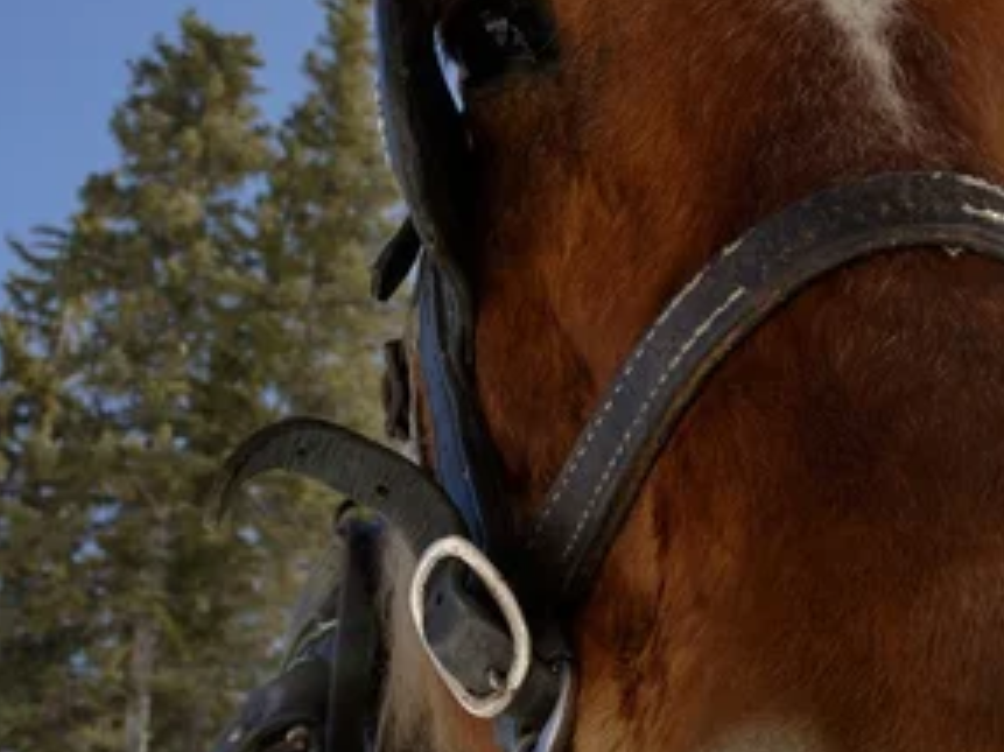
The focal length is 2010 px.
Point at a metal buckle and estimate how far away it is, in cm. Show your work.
Pixel: (502, 606)
Opposite edges: (446, 536), (505, 711)
Size in pixels = √((505 - 446)² + (711 - 536)²) = 185 px
True size ≈ 5.2 cm
Distance from the camera = focal length · true size / size in pixels = 2010 · 5.2 / 185 = 56.5 cm
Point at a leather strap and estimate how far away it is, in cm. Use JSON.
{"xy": [767, 292], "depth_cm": 52.3}
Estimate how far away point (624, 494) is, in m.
0.54
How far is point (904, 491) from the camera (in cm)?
48.3
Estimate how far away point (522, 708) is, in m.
0.56
